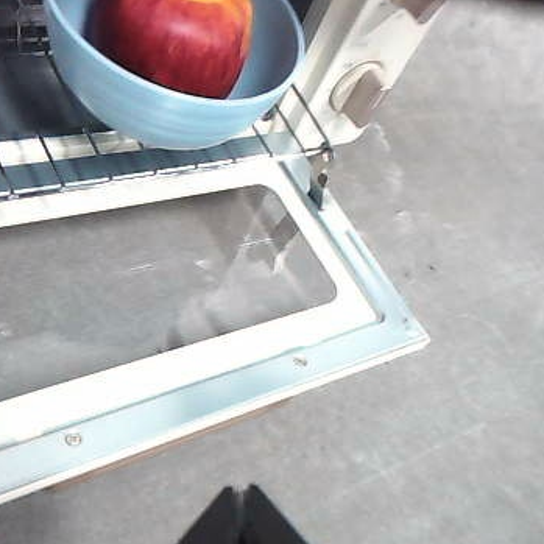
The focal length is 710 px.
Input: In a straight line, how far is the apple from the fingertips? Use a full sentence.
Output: Right now, the apple is 257 millimeters from the gripper tips.
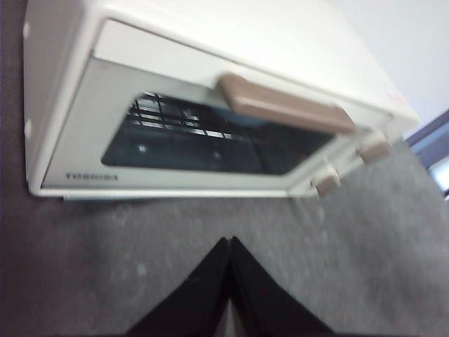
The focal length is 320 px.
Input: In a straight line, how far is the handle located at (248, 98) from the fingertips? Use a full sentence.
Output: Right now, the handle is 102 millimeters from the gripper tips.
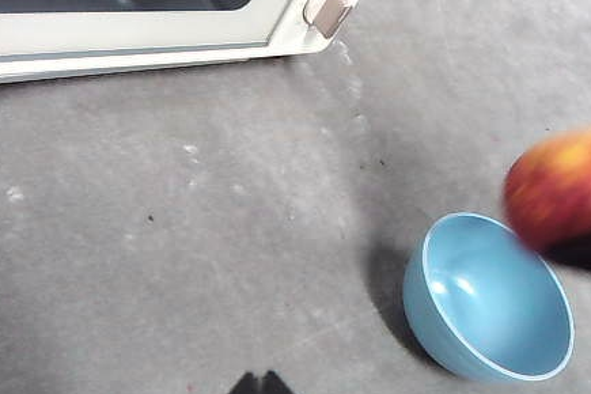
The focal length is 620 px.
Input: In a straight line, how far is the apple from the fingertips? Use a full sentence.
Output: Right now, the apple is 194 millimeters from the gripper tips.
